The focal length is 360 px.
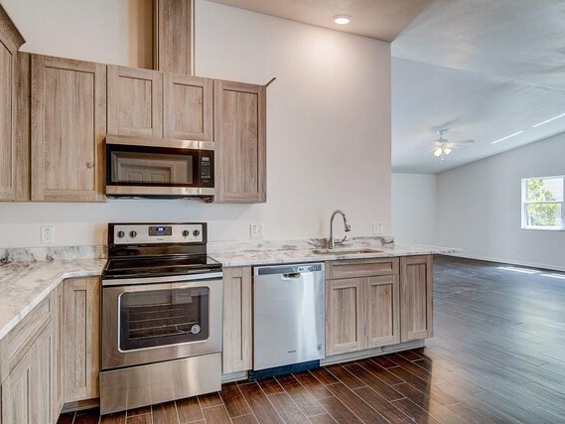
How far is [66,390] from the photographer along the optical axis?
215 centimetres

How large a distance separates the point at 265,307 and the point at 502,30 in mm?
3284

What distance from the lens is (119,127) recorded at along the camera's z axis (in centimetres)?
249

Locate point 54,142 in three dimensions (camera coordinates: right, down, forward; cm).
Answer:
(-151, -46, 236)

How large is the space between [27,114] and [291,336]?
2351mm

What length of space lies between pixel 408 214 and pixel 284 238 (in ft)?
25.8

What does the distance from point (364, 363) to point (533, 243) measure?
6.90 meters

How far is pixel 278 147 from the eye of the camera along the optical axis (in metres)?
3.26

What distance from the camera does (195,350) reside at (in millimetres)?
2385

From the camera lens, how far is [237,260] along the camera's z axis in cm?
258

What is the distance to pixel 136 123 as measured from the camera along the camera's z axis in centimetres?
253

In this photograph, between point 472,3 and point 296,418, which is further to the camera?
point 472,3

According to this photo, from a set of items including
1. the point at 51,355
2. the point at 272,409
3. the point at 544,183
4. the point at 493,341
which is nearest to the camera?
the point at 51,355

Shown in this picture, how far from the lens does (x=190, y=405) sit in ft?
7.67

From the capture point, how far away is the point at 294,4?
10.0 ft

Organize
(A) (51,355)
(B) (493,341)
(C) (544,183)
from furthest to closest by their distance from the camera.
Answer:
(C) (544,183) > (B) (493,341) > (A) (51,355)

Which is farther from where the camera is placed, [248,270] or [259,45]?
[259,45]

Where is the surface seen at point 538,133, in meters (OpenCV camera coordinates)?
(5.28, -1.62, 7.47)

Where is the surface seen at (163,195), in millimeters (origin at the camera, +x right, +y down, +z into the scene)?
(-839, -119, 2523)

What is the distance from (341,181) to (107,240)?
6.98ft

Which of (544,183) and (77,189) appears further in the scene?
(544,183)

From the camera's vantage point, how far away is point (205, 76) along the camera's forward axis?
3004 mm

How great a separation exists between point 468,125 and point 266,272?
18.9 feet
